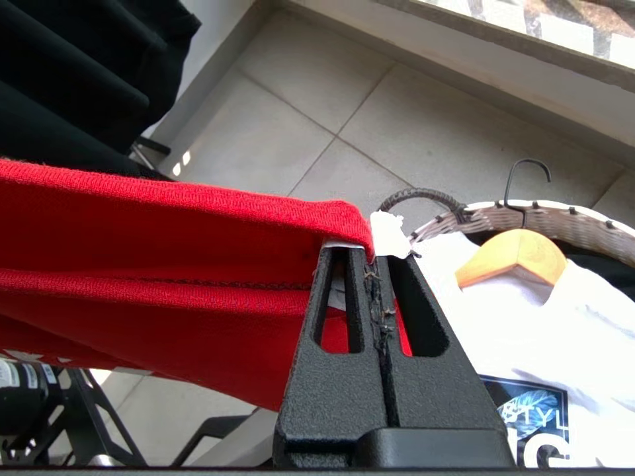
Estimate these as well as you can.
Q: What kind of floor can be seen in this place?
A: The floor is covered in large grey tiles.
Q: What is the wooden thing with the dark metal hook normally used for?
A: It is a hanger, used for hanging up clothes.
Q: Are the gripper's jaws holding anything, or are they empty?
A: They are closed on the edge of a piece of red fabric.
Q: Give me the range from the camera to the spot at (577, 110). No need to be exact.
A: 72 centimetres.
